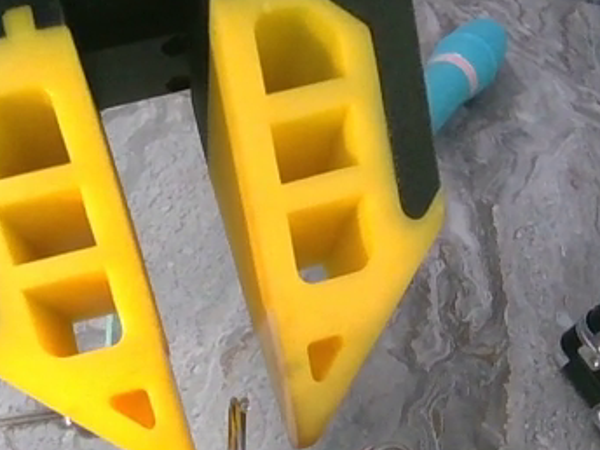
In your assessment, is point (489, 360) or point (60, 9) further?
point (489, 360)

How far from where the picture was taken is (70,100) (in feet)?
0.273

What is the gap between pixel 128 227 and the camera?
0.282ft

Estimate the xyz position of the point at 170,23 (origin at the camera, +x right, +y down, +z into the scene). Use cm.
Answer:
(-2.3, -3.6, 12.2)

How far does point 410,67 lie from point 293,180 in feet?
0.073

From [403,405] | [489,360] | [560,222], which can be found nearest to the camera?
[403,405]

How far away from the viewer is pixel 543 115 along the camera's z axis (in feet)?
1.737

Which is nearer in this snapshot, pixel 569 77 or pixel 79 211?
pixel 79 211

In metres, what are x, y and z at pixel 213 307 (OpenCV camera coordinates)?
(-0.044, 0.042, 0.344)

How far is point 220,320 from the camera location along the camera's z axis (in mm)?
340

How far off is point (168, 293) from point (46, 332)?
258 millimetres

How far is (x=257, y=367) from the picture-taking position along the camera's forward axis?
33.0cm

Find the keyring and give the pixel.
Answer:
[232, 447]

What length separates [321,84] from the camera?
90 millimetres

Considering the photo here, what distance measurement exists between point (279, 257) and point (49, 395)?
3.5 centimetres

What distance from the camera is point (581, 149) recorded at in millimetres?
517

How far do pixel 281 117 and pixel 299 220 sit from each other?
1.4cm

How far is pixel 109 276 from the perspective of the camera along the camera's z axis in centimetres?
8.5
